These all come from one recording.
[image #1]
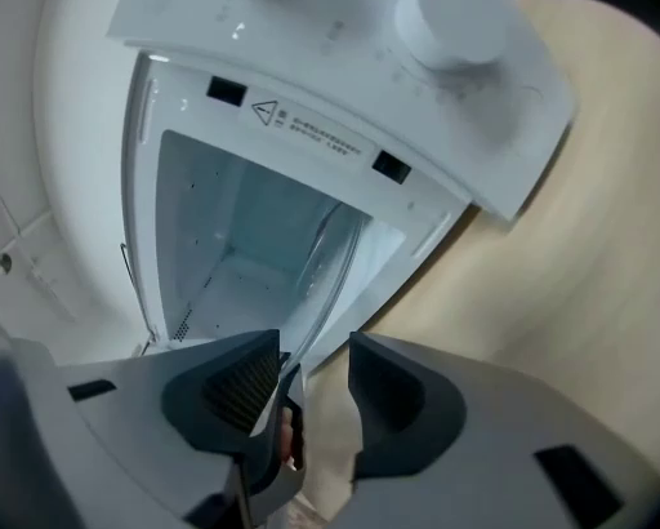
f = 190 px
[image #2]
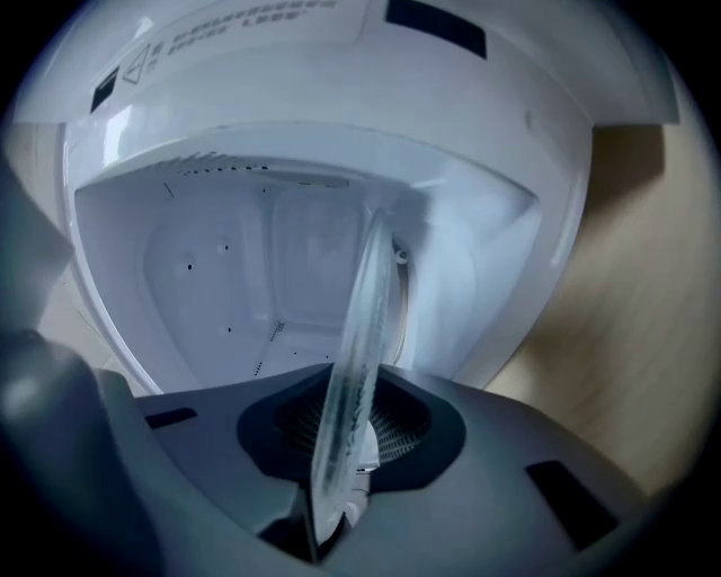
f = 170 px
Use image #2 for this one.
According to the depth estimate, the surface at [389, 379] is 8.0 cm from the camera.
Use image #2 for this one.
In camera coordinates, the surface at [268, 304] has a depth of 29.0 cm.
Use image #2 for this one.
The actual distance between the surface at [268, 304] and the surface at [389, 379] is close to 28.1 cm.
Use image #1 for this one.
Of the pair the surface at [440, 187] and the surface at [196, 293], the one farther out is the surface at [196, 293].
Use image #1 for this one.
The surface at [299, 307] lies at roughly 33.3 cm from the camera.
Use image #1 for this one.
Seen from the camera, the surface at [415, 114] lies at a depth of 6.1 cm.
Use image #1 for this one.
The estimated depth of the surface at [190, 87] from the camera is 6.6 cm.
